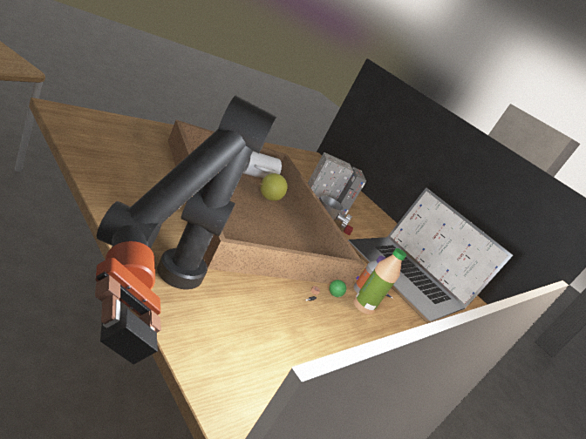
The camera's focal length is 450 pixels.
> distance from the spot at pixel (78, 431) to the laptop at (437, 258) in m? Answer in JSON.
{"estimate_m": 1.15}
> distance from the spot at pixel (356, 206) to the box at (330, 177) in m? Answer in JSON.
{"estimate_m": 0.28}
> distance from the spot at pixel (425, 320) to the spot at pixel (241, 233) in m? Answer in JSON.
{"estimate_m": 0.55}
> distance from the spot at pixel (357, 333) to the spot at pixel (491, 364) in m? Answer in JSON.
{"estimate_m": 0.67}
